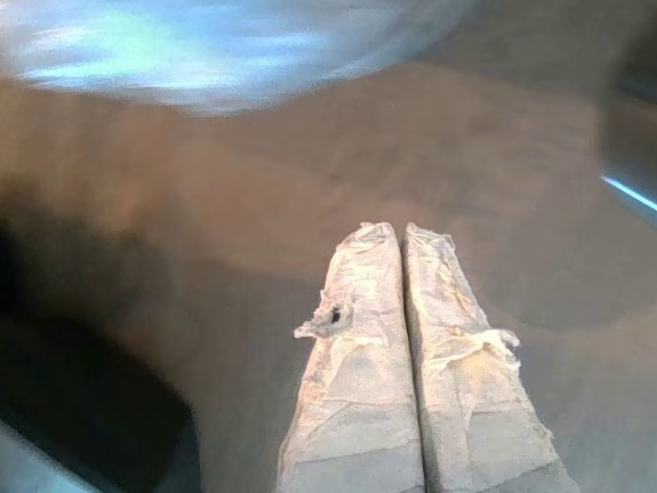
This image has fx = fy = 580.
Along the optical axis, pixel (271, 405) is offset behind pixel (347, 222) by 3.5 inches.
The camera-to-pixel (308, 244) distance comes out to 23.2 inches.
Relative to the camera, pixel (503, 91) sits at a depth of 21.0 inches.
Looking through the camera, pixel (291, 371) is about 25.5 inches away.
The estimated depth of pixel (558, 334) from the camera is 24.7 inches.
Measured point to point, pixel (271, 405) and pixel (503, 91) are 16.6 inches apart.
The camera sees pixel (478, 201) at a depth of 22.5 inches.
